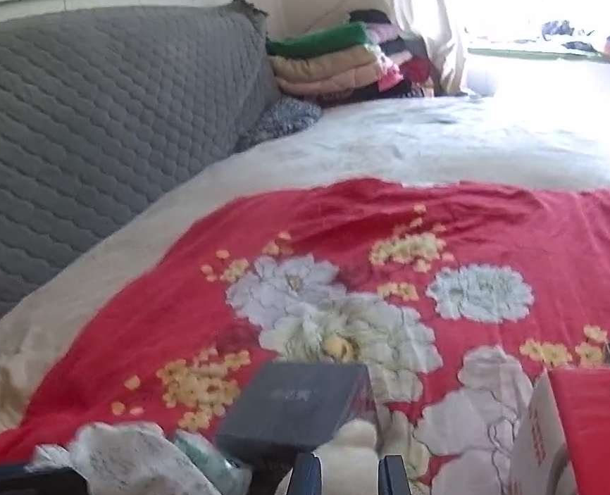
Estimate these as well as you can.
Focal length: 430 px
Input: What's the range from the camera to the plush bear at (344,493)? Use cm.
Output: 12.7 centimeters
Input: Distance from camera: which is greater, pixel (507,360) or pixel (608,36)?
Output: pixel (608,36)
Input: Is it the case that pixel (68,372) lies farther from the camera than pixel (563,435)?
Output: yes
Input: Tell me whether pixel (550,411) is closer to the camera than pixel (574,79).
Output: yes
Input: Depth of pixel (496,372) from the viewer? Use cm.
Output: 28.6 centimeters
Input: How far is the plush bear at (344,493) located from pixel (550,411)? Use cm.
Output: 10.1 centimeters
